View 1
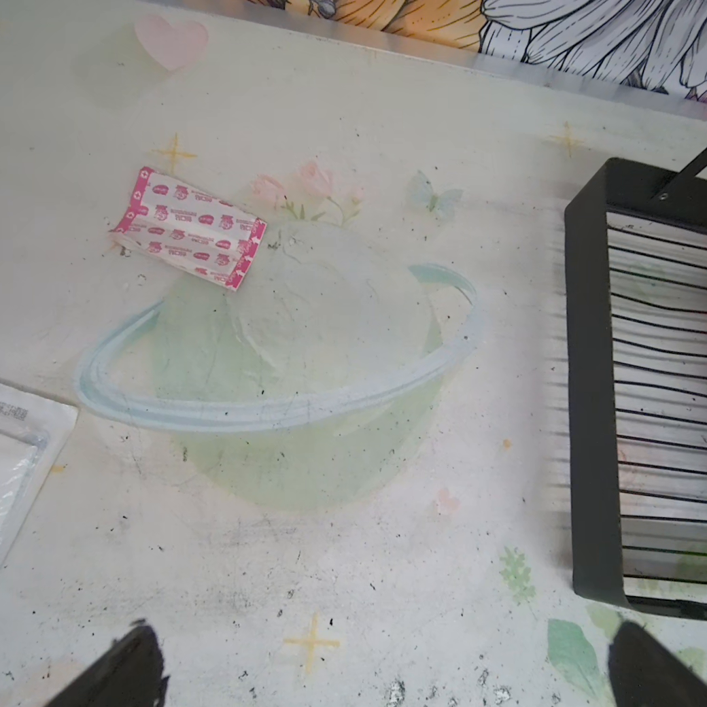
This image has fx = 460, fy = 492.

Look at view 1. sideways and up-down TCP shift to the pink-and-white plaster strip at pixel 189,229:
left: 13.3 cm; up: 4.0 cm
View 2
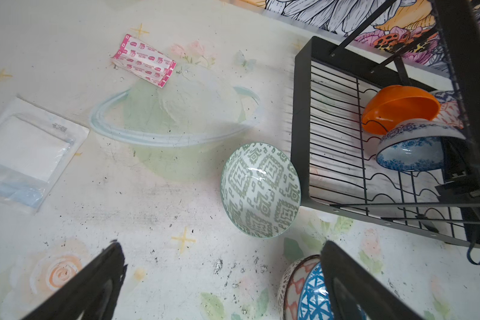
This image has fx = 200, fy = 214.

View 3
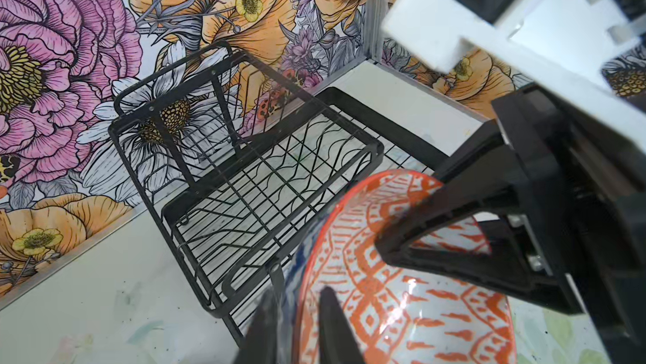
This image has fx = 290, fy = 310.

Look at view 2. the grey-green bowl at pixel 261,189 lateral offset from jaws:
right: 6.4 cm
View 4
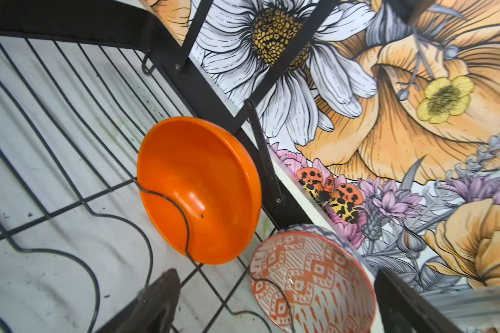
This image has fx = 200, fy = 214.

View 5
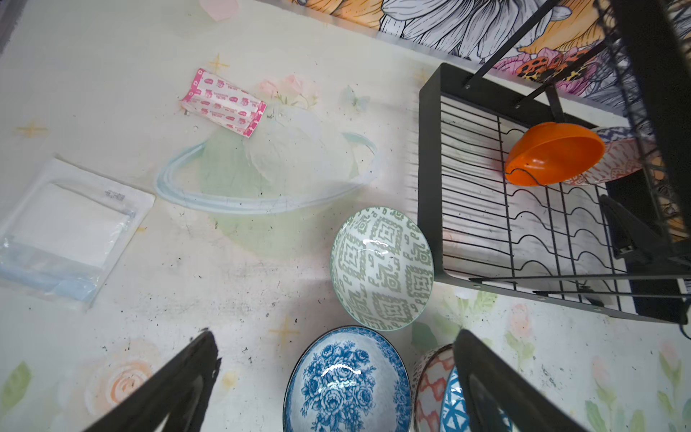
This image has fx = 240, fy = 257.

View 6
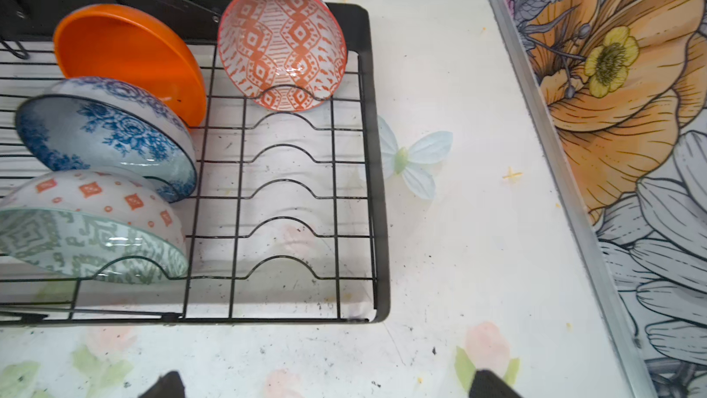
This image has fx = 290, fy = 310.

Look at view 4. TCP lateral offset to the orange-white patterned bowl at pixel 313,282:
right: 4.2 cm
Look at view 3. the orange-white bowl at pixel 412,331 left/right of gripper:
right
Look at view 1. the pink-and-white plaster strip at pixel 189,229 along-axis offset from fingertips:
27.2 cm
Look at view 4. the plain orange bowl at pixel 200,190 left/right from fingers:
left: 6.9 cm
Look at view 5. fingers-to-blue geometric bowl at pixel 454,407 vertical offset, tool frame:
down: 14.2 cm
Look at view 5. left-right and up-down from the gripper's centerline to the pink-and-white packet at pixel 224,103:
left: 13.8 cm; up: 6.1 cm
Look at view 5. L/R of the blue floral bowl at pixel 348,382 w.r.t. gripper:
right
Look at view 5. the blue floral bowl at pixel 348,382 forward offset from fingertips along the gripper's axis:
9.2 cm
